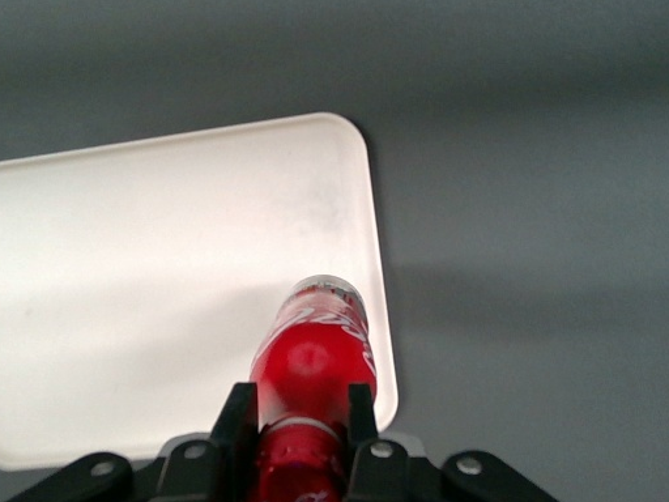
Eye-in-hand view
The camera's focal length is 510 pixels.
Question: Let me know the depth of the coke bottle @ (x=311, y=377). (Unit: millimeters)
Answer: 169 mm

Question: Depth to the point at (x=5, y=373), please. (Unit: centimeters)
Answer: 44.0 cm

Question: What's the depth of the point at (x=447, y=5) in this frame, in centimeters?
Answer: 37.5 cm

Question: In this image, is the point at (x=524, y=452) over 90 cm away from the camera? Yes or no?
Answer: no

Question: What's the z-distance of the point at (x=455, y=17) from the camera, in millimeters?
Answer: 376 mm

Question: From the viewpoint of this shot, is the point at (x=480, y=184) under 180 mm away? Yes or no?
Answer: no

